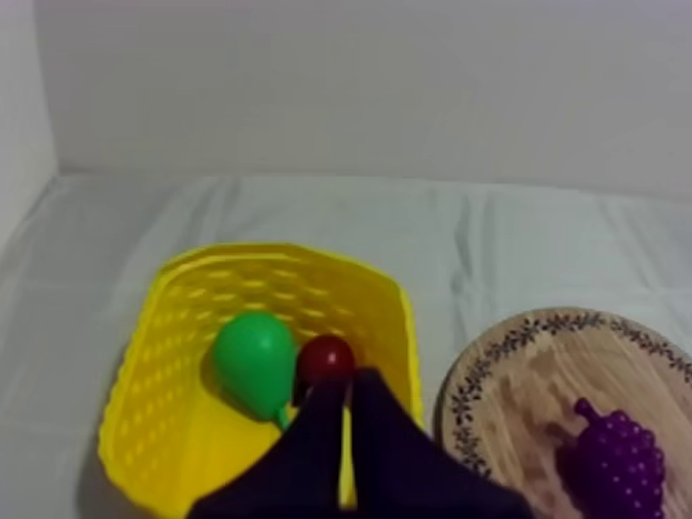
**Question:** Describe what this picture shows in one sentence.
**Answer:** A dark gripper reaches toward a yellow basket holding a green object and a dark red round one, beside a round patterned plate with a bunch of purple toy grapes on it.

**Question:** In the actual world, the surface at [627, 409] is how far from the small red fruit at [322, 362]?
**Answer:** 29.2 cm.

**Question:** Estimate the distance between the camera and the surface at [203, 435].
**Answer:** 40.9 cm.

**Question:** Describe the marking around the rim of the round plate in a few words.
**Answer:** Dark leafy vine pattern

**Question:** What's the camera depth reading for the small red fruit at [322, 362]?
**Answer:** 42.6 cm.

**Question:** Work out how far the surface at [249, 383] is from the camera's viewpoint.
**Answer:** 40.7 cm.

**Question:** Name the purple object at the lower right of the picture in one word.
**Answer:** Grapes

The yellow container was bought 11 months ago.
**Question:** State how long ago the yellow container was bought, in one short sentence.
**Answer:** The yellow container was bought 11 months ago.

